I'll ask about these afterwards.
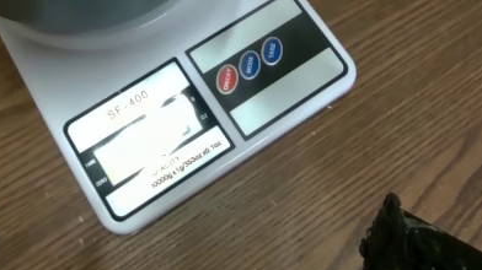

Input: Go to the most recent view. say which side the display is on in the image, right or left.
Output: Left.
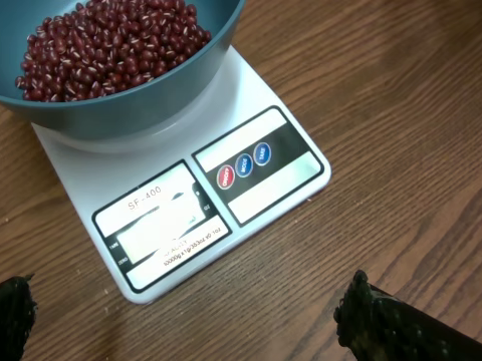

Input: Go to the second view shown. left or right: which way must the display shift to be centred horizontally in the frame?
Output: Right.
